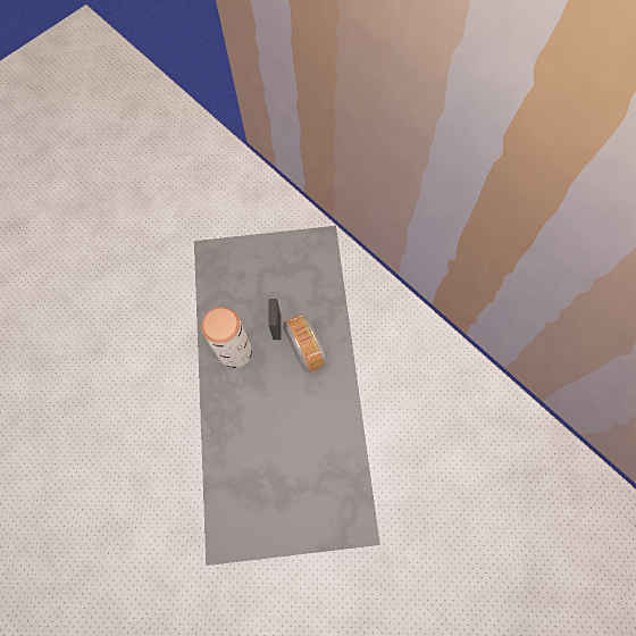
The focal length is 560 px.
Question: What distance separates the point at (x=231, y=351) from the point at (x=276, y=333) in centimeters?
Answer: 9.1cm.

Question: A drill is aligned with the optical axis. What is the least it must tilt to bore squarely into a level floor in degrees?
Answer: 20°.

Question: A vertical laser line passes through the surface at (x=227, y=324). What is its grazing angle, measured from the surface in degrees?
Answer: 90°.

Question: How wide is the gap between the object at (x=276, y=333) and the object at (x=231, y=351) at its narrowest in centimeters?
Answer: 3.5cm.

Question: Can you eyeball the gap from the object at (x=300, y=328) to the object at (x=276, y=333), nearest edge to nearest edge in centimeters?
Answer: 0.7cm.

